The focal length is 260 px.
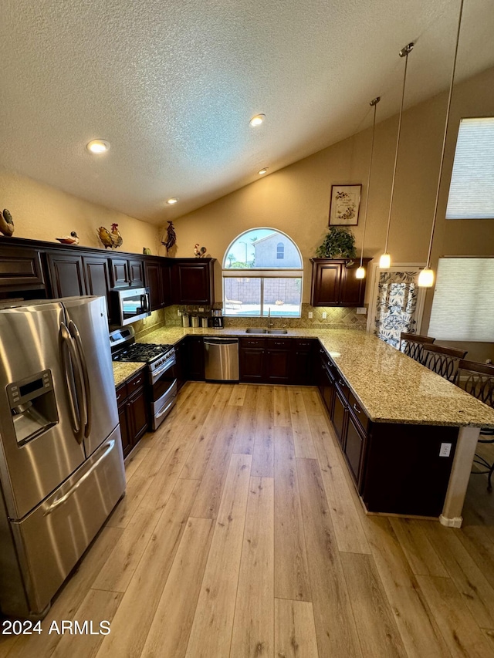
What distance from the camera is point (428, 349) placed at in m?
3.29

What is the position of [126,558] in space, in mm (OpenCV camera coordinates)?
(-850, 1618, 1816)

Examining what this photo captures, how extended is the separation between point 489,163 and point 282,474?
5643mm

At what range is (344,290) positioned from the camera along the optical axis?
4496 millimetres

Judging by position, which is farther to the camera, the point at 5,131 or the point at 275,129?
the point at 275,129

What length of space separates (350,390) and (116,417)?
7.14 feet

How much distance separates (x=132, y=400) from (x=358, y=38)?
3891 mm

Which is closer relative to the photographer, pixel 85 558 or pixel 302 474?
pixel 85 558

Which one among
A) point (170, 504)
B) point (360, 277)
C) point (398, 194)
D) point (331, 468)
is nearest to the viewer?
point (170, 504)

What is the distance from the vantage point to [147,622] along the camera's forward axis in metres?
1.47

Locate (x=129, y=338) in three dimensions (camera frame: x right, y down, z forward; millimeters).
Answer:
(-1677, 132, 3680)

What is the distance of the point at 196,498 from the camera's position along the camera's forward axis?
2.30 metres

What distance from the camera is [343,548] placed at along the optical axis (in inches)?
74.4

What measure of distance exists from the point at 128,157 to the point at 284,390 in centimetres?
379

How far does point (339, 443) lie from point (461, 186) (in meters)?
4.56

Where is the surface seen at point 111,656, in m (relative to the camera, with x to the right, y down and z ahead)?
(-0.70, 1.70, 1.33)

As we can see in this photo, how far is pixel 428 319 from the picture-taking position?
4641 mm

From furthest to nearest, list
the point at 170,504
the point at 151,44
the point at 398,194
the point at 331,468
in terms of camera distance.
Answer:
the point at 398,194 > the point at 331,468 > the point at 170,504 > the point at 151,44

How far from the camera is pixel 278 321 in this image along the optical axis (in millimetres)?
5008

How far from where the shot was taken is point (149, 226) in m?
4.61

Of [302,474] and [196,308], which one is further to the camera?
[196,308]

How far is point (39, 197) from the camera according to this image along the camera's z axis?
240cm

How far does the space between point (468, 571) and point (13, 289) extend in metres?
3.64
